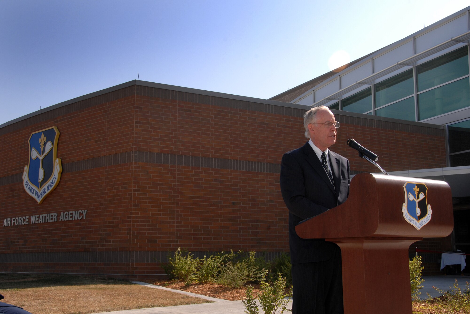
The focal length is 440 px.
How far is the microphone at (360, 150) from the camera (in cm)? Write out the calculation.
Edge pixels: (347, 140), (377, 160)
Real size across the line of sight ≈ 26.0 cm
Apparent size = √((377 − 347)² + (160 − 140)²) = 36 px
Depth = focal length × real size / apparent size = 440 × 26.0 / 36 = 317.8 cm
